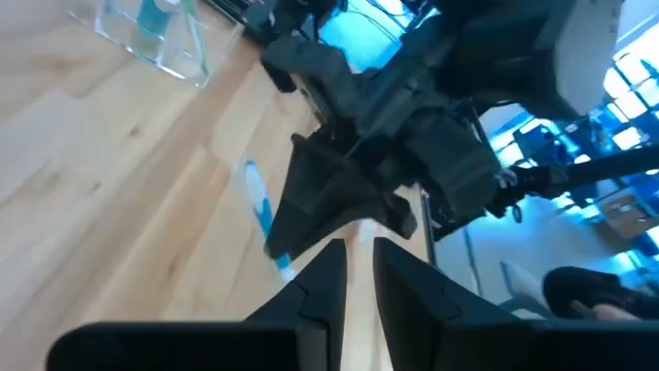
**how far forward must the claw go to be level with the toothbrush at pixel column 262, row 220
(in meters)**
0.233

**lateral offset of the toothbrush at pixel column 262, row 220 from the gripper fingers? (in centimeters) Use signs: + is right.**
-8.7

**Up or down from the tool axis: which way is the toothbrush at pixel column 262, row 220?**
down

